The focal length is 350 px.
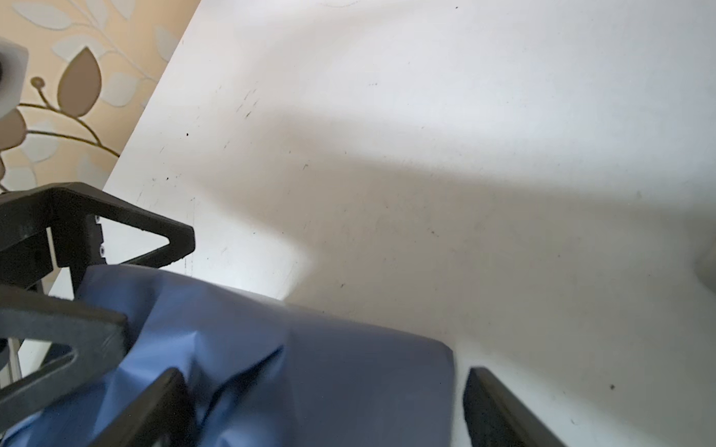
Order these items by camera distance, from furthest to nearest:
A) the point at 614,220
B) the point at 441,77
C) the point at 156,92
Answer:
the point at 156,92 → the point at 441,77 → the point at 614,220

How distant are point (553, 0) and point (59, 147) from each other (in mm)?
707

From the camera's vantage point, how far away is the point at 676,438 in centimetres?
14.5

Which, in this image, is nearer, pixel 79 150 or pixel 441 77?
pixel 441 77

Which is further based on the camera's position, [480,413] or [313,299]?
[313,299]

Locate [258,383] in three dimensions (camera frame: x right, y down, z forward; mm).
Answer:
(-25, 37, 88)

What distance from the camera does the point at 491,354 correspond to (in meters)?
0.183

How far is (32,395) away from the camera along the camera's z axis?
10.6cm

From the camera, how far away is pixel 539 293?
180 millimetres

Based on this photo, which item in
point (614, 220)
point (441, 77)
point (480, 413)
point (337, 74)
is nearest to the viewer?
point (480, 413)

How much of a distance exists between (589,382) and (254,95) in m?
0.362

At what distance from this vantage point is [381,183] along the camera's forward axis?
24.6 centimetres

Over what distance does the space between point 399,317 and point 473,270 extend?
5.0cm

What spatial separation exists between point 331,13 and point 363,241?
0.243 metres

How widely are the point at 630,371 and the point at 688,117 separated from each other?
11.1 centimetres

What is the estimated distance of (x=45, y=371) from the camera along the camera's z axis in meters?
0.108

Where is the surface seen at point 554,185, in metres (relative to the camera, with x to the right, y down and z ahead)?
(0.102, -0.020, 0.189)

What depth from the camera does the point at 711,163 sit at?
0.524 ft

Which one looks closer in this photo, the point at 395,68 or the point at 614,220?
the point at 614,220

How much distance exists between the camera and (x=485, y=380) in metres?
0.089

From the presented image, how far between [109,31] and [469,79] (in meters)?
0.638

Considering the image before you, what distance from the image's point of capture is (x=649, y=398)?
0.497ft

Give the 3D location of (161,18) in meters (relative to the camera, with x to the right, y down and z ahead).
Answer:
(-0.375, -0.368, 0.596)
